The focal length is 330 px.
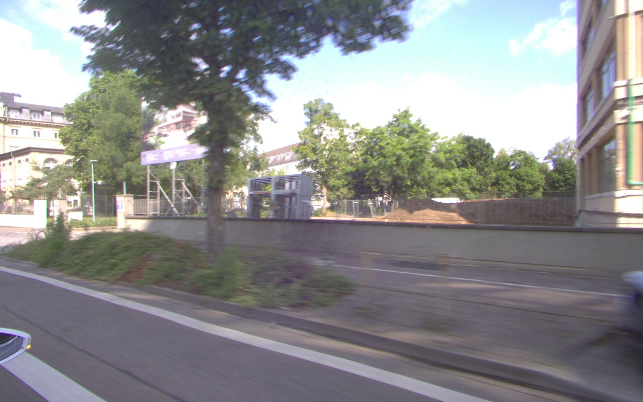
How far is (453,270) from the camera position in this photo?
298 inches

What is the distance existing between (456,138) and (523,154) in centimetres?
2237

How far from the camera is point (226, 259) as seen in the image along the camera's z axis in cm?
695

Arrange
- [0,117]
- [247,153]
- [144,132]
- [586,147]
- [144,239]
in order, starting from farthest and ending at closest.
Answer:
[0,117]
[247,153]
[586,147]
[144,132]
[144,239]

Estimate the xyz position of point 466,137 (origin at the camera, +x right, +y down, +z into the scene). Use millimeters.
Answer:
(28955, -13374, 65942)

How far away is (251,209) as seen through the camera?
559 inches

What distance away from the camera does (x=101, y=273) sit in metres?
7.66

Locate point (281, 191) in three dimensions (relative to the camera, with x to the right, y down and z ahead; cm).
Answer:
(-153, -57, 1251)

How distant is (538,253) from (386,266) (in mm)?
3273

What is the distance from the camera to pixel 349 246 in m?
9.58

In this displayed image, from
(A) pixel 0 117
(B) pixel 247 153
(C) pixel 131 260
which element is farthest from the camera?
(A) pixel 0 117

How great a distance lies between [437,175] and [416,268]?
5454 centimetres

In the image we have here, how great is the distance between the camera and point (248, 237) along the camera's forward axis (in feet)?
38.6

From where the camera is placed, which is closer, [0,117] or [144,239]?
[144,239]

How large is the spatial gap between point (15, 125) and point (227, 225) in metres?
69.0

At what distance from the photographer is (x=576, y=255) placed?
6.79m

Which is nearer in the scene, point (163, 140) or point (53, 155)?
point (163, 140)

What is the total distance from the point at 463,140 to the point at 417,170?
38582mm

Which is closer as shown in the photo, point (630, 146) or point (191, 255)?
point (191, 255)

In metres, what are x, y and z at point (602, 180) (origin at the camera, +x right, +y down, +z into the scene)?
(13.66, -1.25, 15.99)

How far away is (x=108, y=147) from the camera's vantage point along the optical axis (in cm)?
2617

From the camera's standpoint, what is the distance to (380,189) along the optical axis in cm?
5050

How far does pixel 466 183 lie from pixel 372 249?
6525 cm
